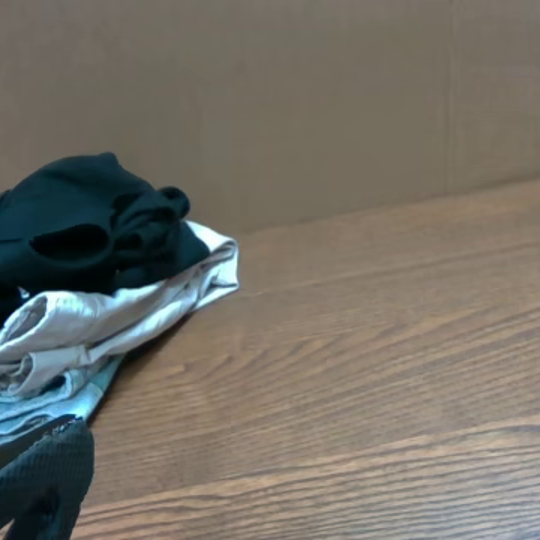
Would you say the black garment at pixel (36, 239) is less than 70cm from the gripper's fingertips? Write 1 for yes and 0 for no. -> 1
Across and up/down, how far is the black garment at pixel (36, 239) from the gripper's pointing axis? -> left: 19.2cm, then down: 4.9cm
